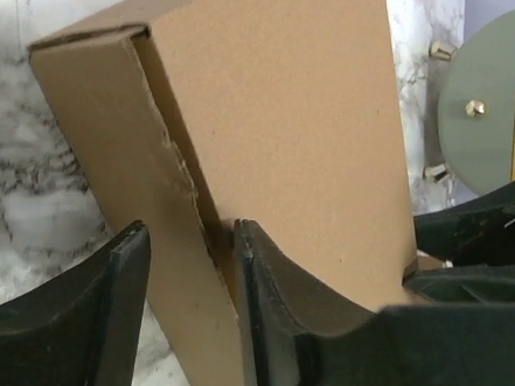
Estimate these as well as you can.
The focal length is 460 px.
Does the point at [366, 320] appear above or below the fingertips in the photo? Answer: The point at [366, 320] appears below the fingertips in the photo.
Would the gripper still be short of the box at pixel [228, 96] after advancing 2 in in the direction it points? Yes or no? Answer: No
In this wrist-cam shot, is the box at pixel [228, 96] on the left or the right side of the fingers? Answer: That's right.
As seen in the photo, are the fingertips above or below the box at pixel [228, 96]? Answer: The fingertips appear below the box at pixel [228, 96] in the photo.
